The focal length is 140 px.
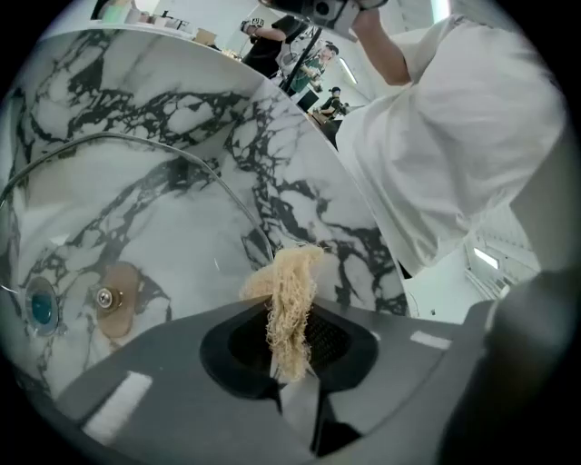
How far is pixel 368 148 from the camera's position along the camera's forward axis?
18.8cm

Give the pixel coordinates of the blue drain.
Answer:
(40, 307)

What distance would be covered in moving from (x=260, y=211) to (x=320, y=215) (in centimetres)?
7.7

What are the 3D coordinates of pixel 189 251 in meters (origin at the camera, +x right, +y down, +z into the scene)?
(-0.116, 0.025, 0.143)

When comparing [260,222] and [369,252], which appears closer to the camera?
[369,252]

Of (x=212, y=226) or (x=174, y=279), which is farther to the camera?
(x=212, y=226)

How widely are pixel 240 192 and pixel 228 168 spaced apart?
5.8 cm

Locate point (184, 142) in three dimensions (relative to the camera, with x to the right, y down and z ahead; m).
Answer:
(-0.160, -0.139, 0.164)

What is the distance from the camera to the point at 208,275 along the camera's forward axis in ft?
0.477

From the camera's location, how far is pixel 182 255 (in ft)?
0.442

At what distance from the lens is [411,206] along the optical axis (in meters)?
0.156

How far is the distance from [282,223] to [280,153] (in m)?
0.070

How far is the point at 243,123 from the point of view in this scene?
162 millimetres

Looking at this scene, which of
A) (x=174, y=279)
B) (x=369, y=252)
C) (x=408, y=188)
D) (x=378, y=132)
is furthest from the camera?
(x=378, y=132)

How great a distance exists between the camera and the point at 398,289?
0.240 feet

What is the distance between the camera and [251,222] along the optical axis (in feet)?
0.556

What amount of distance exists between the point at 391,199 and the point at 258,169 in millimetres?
196

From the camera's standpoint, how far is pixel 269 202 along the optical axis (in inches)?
5.67
